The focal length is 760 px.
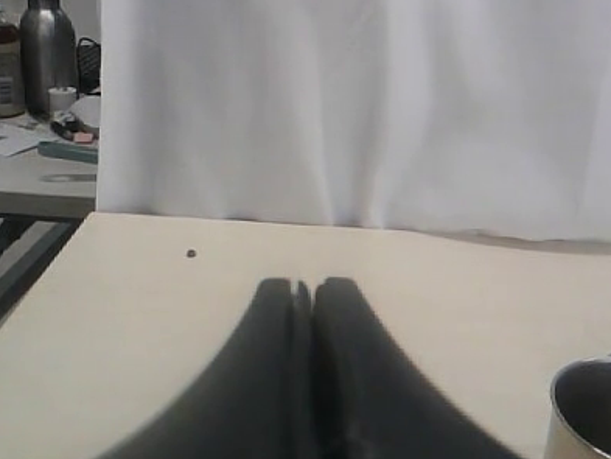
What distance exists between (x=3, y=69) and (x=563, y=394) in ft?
2.872

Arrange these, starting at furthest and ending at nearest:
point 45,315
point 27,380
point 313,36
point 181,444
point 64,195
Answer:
point 64,195 → point 313,36 → point 45,315 → point 27,380 → point 181,444

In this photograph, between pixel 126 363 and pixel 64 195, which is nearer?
pixel 126 363

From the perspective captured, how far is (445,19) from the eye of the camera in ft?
2.066

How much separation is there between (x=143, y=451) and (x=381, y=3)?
0.595 metres

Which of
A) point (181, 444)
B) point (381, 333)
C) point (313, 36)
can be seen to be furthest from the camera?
point (313, 36)

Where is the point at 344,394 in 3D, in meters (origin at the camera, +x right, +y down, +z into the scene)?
(0.004, 0.017, 0.083)

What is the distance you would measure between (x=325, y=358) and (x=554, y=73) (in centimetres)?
60.7

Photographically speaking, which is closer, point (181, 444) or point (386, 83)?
point (181, 444)

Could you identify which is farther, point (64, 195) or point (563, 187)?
point (64, 195)

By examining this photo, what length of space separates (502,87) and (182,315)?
328 mm

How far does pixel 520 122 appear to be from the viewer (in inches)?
26.07

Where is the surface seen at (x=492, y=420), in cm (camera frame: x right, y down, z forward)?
(11.4, 11.6, 47.9)

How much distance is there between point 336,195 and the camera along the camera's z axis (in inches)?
28.03

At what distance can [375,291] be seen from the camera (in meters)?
0.616

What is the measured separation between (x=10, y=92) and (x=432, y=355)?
74.9 centimetres

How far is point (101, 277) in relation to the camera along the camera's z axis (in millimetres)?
625

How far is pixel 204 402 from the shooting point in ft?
0.265

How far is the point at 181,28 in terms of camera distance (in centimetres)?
64.9

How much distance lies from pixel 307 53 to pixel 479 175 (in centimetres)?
19.0

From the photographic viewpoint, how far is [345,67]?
25.68 inches

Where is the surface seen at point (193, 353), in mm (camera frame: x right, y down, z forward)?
(-76, 84, 533)

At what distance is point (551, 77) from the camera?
2.116ft
